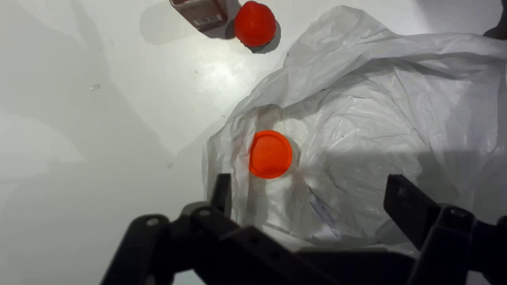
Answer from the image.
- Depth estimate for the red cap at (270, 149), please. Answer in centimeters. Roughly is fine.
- Roughly 30 centimeters from the viewpoint.
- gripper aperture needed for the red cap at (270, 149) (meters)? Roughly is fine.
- Best guess: 0.04 meters.
